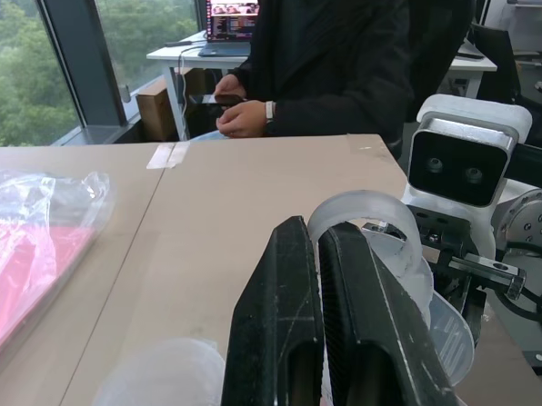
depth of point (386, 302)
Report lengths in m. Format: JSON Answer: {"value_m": 0.063}
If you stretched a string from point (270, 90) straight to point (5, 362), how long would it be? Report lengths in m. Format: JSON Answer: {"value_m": 0.809}
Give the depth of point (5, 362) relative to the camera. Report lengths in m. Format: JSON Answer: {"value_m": 0.303}
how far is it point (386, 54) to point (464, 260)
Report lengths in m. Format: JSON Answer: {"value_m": 0.716}
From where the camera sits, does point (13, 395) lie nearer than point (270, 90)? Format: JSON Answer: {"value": true}
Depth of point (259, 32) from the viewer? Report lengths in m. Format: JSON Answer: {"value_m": 0.895}
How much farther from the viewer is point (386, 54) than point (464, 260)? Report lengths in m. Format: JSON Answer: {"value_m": 0.602}
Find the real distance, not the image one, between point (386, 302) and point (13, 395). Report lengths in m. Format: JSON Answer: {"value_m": 0.341}
